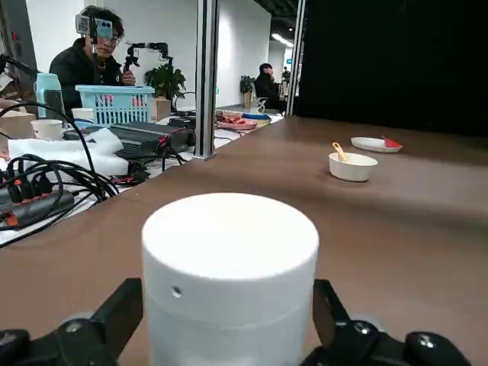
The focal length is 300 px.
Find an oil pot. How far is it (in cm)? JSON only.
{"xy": [229, 274], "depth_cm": 7.9}
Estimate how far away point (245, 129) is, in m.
1.326
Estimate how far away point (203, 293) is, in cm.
8.0
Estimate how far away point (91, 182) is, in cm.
52.8
